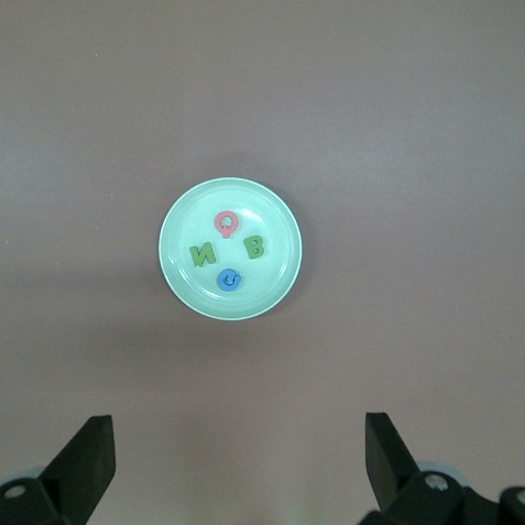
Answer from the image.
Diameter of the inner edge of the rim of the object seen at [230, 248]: 186 mm
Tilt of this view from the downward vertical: 7 deg
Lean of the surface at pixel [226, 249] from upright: 90 deg
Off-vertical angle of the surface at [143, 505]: 90 deg
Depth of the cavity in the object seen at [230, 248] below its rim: 20 mm
